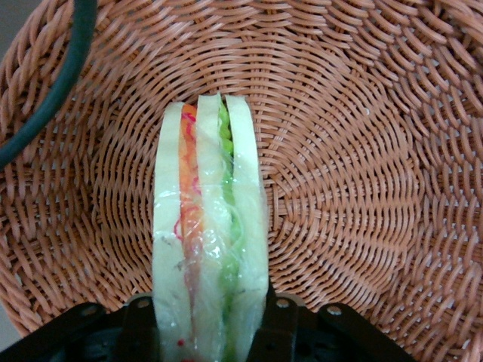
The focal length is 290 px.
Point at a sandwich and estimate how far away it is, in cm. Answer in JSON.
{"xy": [207, 249], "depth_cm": 11.6}
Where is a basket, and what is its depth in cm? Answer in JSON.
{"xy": [362, 151], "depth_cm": 18.1}
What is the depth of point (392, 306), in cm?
19.1
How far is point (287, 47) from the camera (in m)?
0.176
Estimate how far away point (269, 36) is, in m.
0.174
